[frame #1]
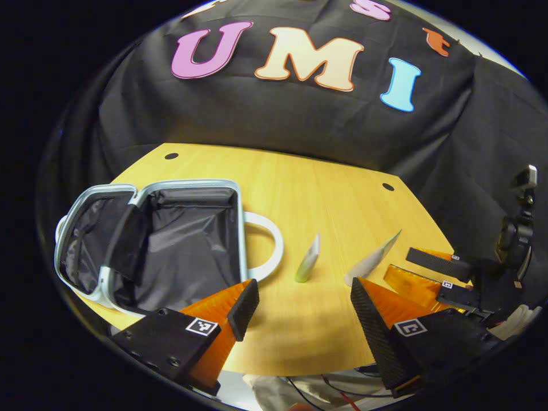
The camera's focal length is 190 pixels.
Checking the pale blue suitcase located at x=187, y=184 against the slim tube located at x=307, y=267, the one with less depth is the slim tube.
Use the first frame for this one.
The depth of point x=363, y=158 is 696 millimeters.
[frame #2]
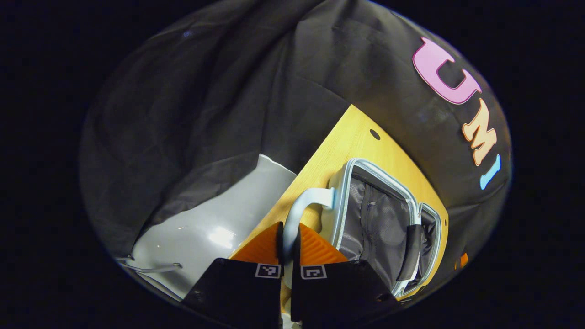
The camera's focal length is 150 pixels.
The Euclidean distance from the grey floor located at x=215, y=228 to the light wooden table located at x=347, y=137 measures 838 millimeters.
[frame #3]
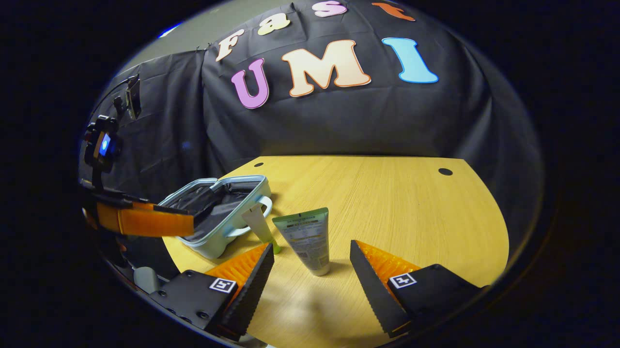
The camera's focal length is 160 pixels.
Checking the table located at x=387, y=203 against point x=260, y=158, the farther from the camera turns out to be point x=260, y=158.
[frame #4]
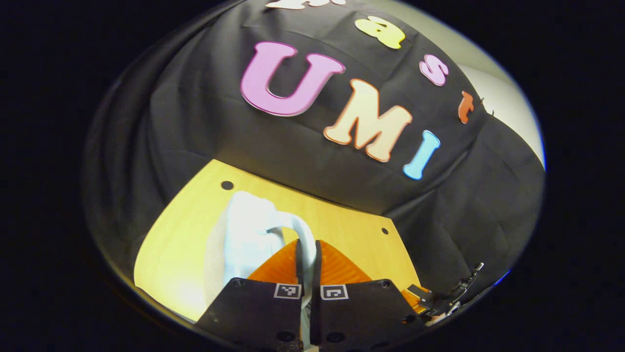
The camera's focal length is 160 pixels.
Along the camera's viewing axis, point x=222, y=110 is 477 millimeters out.
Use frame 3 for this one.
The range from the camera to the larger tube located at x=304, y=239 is 160 millimeters.
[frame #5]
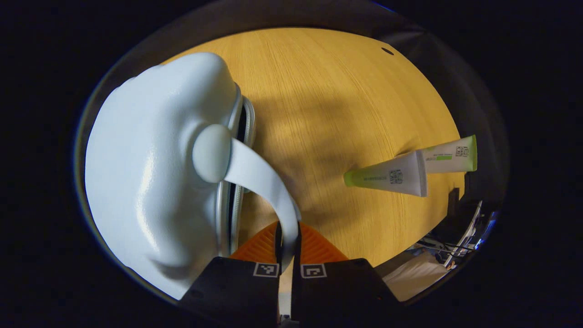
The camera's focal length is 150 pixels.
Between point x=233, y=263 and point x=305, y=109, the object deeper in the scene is point x=305, y=109.
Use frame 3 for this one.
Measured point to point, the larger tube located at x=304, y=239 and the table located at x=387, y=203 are 274 millimeters apart.
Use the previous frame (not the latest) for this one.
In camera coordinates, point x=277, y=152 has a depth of 620 millimeters.
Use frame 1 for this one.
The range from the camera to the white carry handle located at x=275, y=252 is 304 millimeters.
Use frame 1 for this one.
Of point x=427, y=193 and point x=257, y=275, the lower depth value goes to point x=257, y=275.
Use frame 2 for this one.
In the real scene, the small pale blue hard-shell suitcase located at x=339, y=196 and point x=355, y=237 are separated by 77 millimeters, point to point.
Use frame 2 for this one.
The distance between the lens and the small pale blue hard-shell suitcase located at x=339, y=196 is 171 millimeters.
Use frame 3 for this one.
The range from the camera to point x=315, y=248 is 170 millimeters.
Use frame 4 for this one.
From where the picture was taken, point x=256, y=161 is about 647 millimeters away.
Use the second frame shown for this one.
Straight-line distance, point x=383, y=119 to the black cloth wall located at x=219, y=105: 666 millimeters.
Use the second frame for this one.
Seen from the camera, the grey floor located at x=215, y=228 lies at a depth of 688 millimeters.
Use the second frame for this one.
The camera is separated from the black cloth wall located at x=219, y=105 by 414 millimeters.
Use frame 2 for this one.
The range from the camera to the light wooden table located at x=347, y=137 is 382 millimeters.
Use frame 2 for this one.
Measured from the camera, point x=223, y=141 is 593 millimeters away.
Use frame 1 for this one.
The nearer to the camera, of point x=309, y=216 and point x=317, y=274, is point x=317, y=274.
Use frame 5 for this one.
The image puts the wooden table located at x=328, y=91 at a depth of 207 millimeters.
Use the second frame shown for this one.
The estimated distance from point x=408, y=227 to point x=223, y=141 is 726 millimeters.
